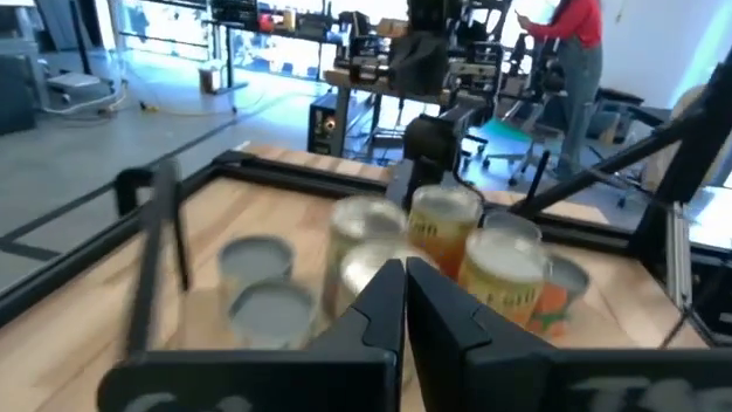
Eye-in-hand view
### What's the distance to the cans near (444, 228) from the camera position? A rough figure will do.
The distance between the lens and the cans near (444, 228) is 34 cm.

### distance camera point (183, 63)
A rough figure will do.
Measured from the camera, point (183, 63) is 479 cm away.

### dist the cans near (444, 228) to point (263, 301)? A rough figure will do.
The Euclidean distance from the cans near (444, 228) to point (263, 301) measures 17 cm.

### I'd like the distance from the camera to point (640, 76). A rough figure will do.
Seen from the camera, point (640, 76) lies at a depth of 378 cm.

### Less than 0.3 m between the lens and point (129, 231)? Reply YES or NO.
NO

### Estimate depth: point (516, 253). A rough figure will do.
The range from the camera to point (516, 253) is 30 cm.

